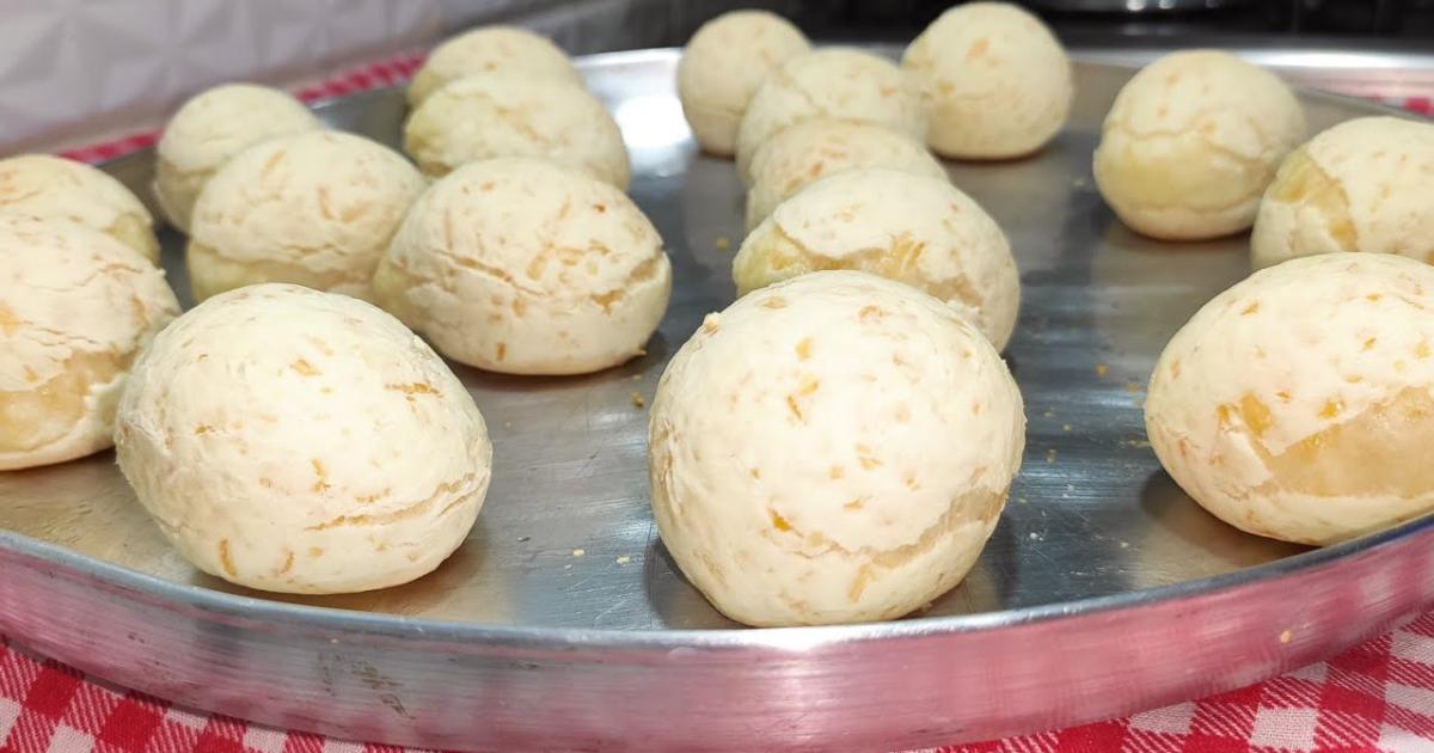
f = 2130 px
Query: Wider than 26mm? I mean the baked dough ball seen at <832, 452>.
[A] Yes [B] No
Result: A
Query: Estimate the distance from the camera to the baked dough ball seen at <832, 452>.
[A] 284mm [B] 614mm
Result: A
